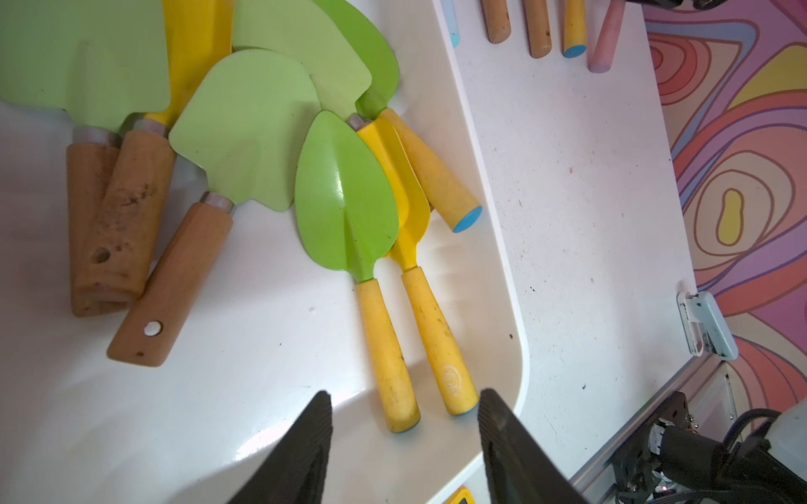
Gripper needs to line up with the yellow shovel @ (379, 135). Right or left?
left

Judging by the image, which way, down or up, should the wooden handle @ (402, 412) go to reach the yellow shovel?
up

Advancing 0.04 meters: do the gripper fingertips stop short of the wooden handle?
yes

